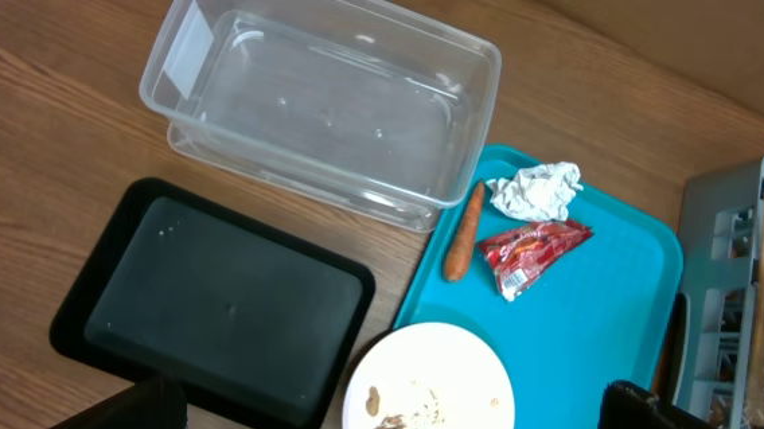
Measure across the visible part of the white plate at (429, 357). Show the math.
True size ≈ 18.1 cm
Opposite edges: (345, 403), (513, 403)
Size in the image = 513 - 345 = 168 px
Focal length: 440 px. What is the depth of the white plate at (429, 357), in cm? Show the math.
Depth = focal length × true size / size in the image = 440 × 18.1 / 168 = 47.4 cm
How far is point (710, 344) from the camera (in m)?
0.473
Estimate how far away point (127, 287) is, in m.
0.449
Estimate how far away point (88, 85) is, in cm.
48.0
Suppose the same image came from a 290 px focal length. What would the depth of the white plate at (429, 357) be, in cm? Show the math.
Depth = focal length × true size / size in the image = 290 × 18.1 / 168 = 31.2 cm
